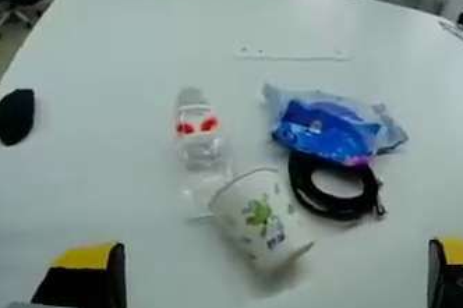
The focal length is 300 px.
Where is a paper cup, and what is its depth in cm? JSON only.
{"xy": [255, 213], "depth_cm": 23.5}
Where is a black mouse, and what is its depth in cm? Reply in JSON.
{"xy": [23, 106], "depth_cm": 29.3}
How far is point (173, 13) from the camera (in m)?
0.664
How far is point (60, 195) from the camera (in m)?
0.246
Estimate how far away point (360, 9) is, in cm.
109.7
